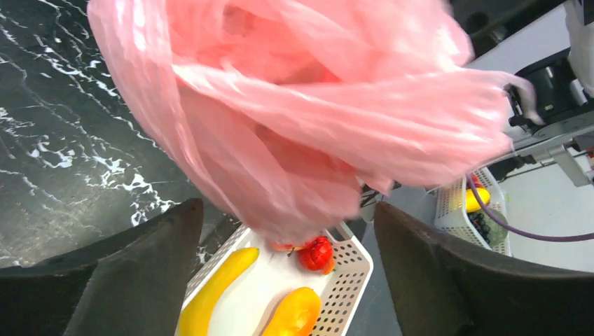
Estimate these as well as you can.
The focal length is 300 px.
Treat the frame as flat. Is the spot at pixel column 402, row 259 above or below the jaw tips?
below

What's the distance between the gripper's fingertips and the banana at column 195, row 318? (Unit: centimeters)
28.6 centimetres

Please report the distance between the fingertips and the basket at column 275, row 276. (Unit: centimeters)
36.3 centimetres

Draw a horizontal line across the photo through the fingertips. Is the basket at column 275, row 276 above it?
no

